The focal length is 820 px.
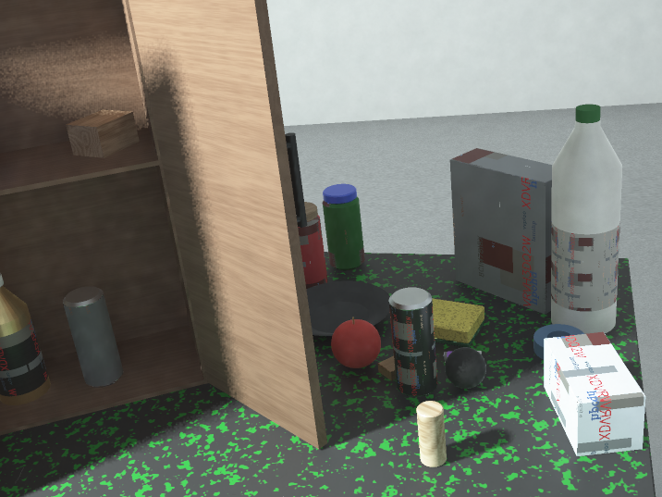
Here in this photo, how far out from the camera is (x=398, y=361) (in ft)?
3.352

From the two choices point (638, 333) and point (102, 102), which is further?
point (638, 333)

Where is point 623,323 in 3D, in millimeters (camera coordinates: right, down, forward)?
(409, 105, 1138)

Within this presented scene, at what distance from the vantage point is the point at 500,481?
2.901 ft

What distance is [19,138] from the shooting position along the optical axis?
3.547ft

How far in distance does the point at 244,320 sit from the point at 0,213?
395 mm

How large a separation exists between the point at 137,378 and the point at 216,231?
12.10 inches

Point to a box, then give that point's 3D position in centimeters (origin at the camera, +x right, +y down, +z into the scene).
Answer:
[594,394], at (28.6, 15.9, 88.5)

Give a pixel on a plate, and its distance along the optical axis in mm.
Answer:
[345,304], 1264 mm

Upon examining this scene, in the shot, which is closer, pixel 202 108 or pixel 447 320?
pixel 202 108

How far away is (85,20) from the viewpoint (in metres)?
1.047

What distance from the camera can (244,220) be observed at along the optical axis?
894mm

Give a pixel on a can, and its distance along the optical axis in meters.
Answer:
(413, 341), 0.998 meters

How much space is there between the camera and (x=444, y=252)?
282.4 centimetres

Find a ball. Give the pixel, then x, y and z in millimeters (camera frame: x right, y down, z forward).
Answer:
[465,367], at (167, 148, 1013)

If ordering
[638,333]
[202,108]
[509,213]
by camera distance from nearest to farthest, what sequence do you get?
[202,108]
[509,213]
[638,333]

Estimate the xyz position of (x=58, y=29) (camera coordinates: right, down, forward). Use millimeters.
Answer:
(-348, -280, 1042)

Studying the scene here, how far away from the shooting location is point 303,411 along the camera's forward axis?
0.955 metres

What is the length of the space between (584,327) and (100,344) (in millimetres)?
657

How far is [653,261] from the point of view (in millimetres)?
2601

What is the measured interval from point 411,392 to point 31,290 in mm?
559
